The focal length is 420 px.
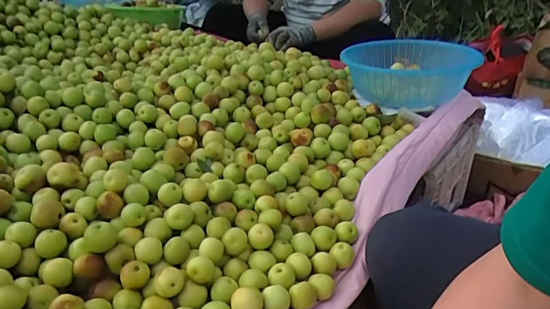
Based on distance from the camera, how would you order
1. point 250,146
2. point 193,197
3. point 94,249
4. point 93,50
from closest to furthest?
point 94,249, point 193,197, point 250,146, point 93,50

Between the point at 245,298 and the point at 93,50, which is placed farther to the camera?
the point at 93,50

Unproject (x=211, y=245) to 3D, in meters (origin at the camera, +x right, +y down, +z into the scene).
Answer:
(-0.076, 0.110, 0.500)

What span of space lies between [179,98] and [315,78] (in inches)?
12.24

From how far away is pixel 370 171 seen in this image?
0.68 meters

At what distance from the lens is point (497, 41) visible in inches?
74.39

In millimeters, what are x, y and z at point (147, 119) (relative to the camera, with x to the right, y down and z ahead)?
(-229, -62, 740)

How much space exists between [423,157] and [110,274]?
0.53 m

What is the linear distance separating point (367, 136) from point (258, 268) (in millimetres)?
391

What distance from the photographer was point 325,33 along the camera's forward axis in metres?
1.35

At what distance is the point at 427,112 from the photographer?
0.88 meters

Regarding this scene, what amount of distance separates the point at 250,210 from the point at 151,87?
1.317 feet

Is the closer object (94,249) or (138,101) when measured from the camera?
(94,249)

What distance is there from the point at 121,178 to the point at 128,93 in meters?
0.27

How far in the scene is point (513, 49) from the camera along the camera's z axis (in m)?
1.85

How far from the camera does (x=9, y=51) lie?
102.4cm

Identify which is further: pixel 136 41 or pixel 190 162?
pixel 136 41

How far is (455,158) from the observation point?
910 mm

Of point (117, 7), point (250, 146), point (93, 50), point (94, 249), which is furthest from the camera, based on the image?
point (117, 7)

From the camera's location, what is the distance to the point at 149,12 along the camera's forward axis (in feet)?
4.42

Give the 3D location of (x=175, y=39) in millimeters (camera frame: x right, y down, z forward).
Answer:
(-295, -340, 1231)

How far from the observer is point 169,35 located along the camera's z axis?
1.24 meters

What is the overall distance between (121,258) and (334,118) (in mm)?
485
